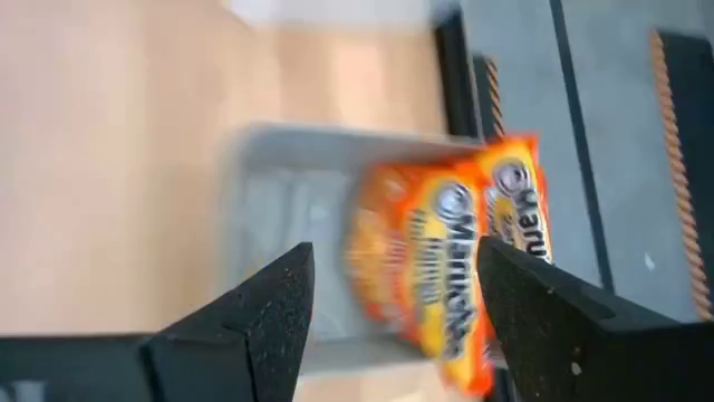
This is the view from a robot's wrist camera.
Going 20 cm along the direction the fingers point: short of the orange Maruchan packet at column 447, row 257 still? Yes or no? No.
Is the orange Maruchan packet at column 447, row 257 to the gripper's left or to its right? Right.
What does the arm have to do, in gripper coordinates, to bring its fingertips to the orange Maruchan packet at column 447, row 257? 4.4 cm right, 5.2 cm down, 9.4 cm forward.
